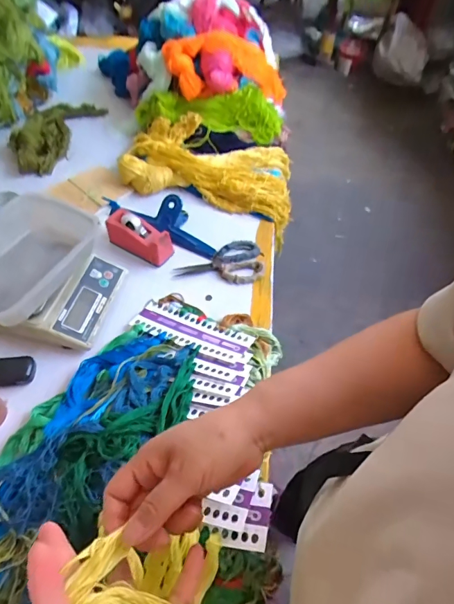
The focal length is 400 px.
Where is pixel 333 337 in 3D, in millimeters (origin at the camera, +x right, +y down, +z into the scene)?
(446, 149, 1668)

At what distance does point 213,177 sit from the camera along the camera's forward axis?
1.032 metres

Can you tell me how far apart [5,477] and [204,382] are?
1.059ft

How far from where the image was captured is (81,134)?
1.266m

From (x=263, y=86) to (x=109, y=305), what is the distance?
0.901m

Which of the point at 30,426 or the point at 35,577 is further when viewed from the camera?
the point at 30,426

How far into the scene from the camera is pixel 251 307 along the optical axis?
0.852 metres

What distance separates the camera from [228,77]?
1.112 meters

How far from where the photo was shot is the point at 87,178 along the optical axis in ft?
3.461

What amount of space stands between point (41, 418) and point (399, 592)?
2.014 feet

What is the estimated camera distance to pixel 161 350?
2.400ft

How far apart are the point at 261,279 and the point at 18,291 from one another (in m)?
0.504

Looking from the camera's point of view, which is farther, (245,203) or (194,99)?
(194,99)

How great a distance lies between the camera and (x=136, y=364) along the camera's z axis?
69.7 cm

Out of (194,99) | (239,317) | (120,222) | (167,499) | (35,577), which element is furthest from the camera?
(194,99)

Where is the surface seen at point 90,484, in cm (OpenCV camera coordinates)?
(-18.8, 25.3, 54.8)

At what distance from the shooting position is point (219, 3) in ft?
3.672

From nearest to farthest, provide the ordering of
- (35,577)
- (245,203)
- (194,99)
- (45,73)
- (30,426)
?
1. (35,577)
2. (30,426)
3. (245,203)
4. (194,99)
5. (45,73)

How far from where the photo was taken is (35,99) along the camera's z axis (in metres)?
1.320

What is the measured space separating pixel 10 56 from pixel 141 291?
2.803ft

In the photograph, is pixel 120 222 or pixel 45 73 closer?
pixel 120 222

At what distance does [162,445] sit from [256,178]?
867 millimetres

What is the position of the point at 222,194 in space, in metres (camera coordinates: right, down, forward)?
(-0.012, -0.277, 1.022)
